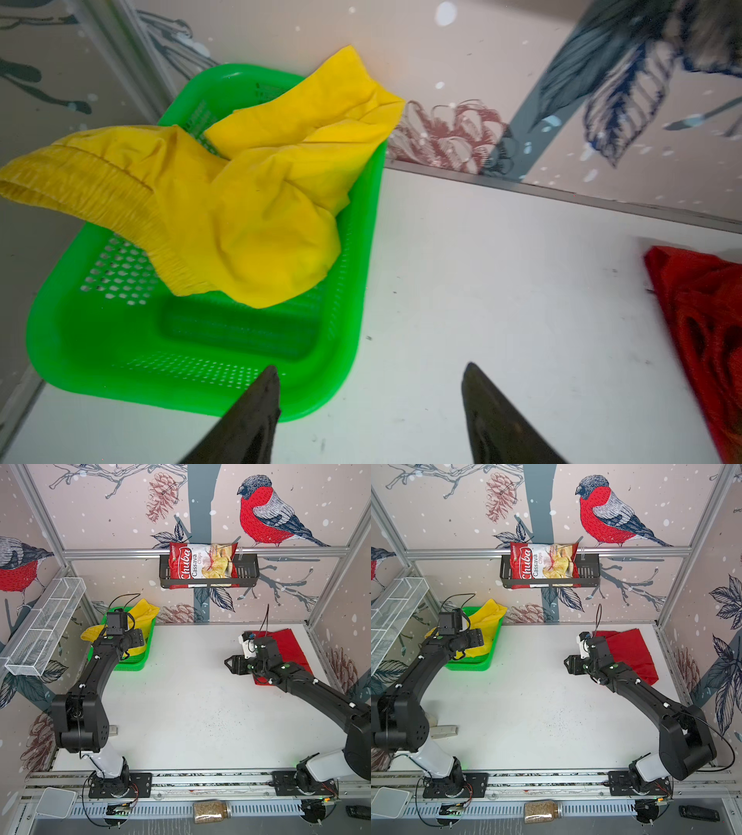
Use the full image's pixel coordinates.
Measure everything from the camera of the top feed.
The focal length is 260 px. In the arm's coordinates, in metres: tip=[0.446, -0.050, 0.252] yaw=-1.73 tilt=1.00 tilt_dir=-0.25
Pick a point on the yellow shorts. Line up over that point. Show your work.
Yellow shorts: pixel (249, 209)
Where the gripper would land: (341, 385)
Error right in the image: about -0.103 m
Error up in the image: about 0.147 m
Image right, in the arm's axes = (cos(yaw), sin(yaw)) = (cos(-1.73), sin(-1.73)) = (-0.159, -0.987)
Image up, in the arm's axes = (-sin(yaw), cos(yaw)) = (0.987, -0.159)
Move = error right * image right + error up * image up = -0.103 * (-0.159, -0.987) + 0.147 * (0.987, -0.159) = (0.161, 0.078) m
New position = tip + move = (0.446, -0.050) + (0.161, 0.078) = (0.607, 0.028) m
Length of the move = sqrt(0.161^2 + 0.078^2) = 0.179 m
Lined up to begin with (within 0.02 m)? 0.179 >= 0.02, so no
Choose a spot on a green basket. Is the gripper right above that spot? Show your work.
Green basket: pixel (100, 346)
Where the gripper would land: (341, 385)
Error right in the image: about -0.211 m
Error up in the image: about 0.029 m
Image right, in the arm's axes = (cos(yaw), sin(yaw)) = (cos(-1.73), sin(-1.73)) = (-0.159, -0.987)
Image up, in the arm's axes = (-sin(yaw), cos(yaw)) = (0.987, -0.159)
Move = error right * image right + error up * image up = -0.211 * (-0.159, -0.987) + 0.029 * (0.987, -0.159) = (0.062, 0.204) m
New position = tip + move = (0.446, -0.050) + (0.062, 0.204) = (0.508, 0.154) m
Length of the move = sqrt(0.062^2 + 0.204^2) = 0.213 m
Lined up (within 0.02 m)? 0.213 >= 0.02, so no
